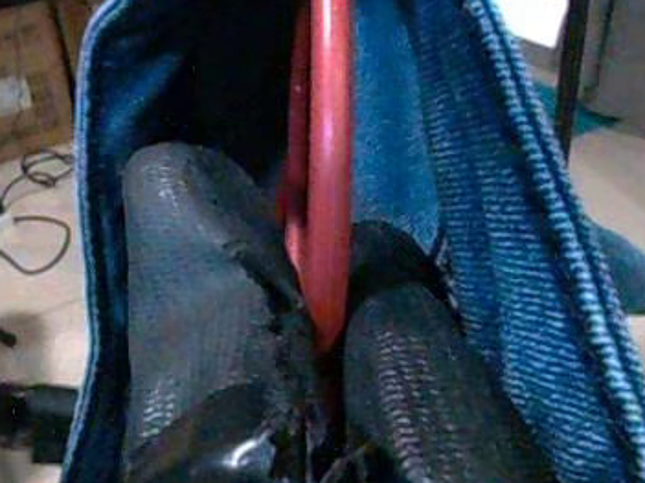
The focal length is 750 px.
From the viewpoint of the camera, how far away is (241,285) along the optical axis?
0.07 m

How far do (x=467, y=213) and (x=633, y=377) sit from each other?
26 mm

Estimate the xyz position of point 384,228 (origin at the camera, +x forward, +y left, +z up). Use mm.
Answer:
(93, -7, 2)

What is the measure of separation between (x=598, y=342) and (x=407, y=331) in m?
0.02

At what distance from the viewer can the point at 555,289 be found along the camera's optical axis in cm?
7.8

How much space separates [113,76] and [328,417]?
0.08 m

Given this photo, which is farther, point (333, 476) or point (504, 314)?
point (504, 314)

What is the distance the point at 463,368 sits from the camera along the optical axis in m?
0.07

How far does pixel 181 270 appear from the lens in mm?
72

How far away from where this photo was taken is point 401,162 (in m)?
0.11

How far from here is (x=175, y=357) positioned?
0.06m

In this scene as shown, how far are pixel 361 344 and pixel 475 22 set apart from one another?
4.0cm

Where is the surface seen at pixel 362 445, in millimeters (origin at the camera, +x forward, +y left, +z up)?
(62, -3, -17)

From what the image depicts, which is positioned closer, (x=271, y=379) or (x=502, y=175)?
(x=271, y=379)

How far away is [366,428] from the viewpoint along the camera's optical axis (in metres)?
0.06

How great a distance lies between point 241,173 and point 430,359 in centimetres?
4.0

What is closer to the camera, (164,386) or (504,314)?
(164,386)

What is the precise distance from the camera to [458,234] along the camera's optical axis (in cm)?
9.1

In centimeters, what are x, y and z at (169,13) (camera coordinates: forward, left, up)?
(11.8, 2.5, 3.8)

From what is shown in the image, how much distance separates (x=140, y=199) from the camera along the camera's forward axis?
87mm
